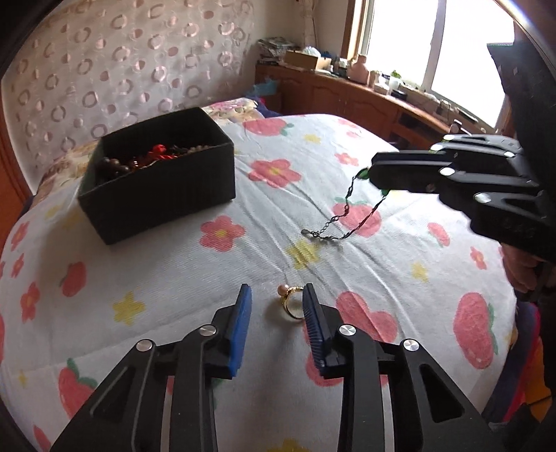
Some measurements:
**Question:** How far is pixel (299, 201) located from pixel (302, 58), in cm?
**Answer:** approximately 178 centimeters

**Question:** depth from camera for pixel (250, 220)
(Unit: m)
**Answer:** approximately 0.18 meters

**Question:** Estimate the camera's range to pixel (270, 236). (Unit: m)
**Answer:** approximately 0.17 meters

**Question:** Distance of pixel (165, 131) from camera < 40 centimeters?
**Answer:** yes

